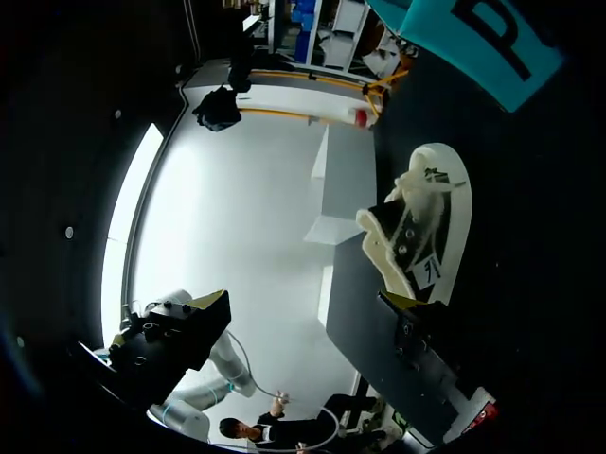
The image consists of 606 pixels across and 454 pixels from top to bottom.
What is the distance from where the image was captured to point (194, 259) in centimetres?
158.7

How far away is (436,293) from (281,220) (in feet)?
5.21

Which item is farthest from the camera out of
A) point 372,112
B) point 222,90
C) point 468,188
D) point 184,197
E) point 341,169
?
point 372,112

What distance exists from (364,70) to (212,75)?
1.91 metres

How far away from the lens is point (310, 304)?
1600mm

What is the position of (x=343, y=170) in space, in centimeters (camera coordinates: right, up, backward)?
(9.8, 13.6, -48.6)

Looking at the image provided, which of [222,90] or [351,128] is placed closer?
[351,128]

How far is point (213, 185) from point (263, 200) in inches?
20.67

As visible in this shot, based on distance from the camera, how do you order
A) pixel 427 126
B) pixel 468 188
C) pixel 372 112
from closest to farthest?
1. pixel 468 188
2. pixel 427 126
3. pixel 372 112

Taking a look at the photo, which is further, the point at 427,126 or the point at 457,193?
the point at 427,126

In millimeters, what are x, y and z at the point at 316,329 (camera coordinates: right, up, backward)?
(106, -906, -1556)

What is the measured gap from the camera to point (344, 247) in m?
0.70

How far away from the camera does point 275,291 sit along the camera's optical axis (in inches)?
62.66

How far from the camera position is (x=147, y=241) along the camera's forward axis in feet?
5.14

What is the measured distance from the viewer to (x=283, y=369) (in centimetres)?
143.5

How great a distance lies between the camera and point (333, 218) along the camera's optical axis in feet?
1.54

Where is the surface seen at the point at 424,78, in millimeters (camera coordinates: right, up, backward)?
(232, 284, -255)

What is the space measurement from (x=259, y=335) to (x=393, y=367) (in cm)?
151.9

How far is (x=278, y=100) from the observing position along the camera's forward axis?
200.2 centimetres

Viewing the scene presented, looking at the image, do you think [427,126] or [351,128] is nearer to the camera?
[427,126]

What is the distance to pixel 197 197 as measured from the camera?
1714 millimetres

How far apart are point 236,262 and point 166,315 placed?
1.66 m

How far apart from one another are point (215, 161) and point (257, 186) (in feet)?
1.80
